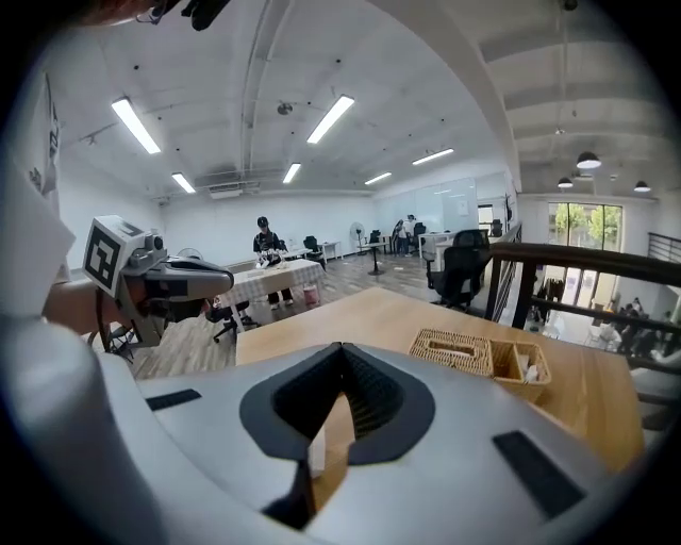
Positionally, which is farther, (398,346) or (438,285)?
(438,285)

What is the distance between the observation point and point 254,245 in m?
2.491

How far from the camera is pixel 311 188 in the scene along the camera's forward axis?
5.701 meters

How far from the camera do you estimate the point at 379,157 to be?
207.16 inches

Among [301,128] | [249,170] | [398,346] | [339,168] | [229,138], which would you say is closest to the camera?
[398,346]

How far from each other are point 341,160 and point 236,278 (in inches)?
211.36

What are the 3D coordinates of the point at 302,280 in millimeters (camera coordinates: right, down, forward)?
(-534, 164, 2104)

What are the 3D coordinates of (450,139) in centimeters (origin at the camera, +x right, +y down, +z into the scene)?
(338.1, -402.8, 368.5)

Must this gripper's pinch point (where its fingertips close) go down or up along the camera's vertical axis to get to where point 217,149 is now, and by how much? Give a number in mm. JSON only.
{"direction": "up", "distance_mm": 2862}

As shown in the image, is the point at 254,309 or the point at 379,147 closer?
the point at 254,309

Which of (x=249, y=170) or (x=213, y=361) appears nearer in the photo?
(x=213, y=361)

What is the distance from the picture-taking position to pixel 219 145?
2597 millimetres

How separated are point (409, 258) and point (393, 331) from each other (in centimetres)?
550.4

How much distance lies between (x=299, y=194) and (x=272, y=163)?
1.574 metres

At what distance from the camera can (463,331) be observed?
0.481 m

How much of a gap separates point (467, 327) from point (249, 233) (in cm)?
605.0

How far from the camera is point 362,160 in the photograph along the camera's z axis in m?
5.399

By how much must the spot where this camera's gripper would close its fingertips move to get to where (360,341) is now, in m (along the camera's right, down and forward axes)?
(0.069, 0.207, 0.437)

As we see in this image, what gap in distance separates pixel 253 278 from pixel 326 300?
1434mm

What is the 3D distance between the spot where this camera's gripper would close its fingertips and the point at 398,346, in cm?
47.0

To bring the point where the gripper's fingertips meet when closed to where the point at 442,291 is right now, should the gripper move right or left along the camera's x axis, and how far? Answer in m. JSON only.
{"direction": "right", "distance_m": 1.098}

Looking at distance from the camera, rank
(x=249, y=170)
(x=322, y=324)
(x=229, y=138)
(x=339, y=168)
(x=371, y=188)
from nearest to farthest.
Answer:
(x=322, y=324), (x=229, y=138), (x=249, y=170), (x=339, y=168), (x=371, y=188)

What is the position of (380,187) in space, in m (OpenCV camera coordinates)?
(1.743, -3.734, 6.937)

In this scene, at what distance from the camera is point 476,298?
2.041 metres

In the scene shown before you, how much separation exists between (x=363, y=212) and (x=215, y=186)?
5956mm

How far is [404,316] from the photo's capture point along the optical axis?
65.3 cm

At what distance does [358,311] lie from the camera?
2.502 feet
